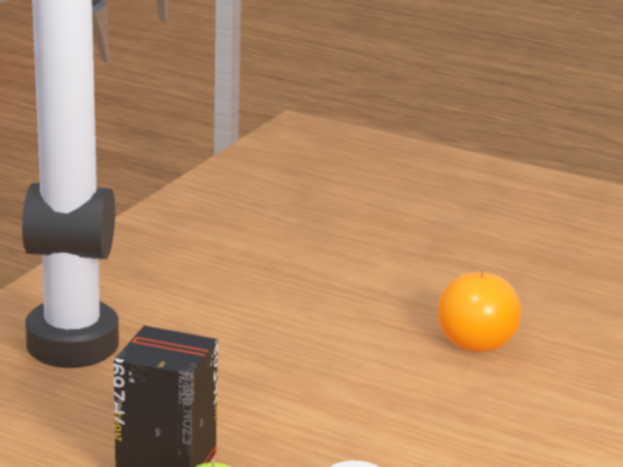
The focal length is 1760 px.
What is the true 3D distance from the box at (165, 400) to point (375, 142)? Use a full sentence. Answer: The actual distance between the box at (165, 400) and point (375, 142) is close to 0.85 m.
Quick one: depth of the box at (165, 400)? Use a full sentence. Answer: The depth at the box at (165, 400) is 1.49 m.
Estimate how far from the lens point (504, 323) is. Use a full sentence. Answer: The distance from the camera to point (504, 323) is 1.74 m.
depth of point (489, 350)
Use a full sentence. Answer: Measured from the camera, point (489, 350) is 1.76 m away.
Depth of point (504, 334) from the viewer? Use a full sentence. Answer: Point (504, 334) appears at a camera distance of 1.74 m.
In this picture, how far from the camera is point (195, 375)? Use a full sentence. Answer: The camera is separated from point (195, 375) by 1.49 m.
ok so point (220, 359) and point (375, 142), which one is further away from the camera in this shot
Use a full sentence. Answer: Ranking point (220, 359) and point (375, 142) by depth, the farther comes out as point (375, 142).
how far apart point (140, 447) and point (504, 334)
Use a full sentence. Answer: The real-world distance between point (140, 447) and point (504, 334) is approximately 0.41 m.
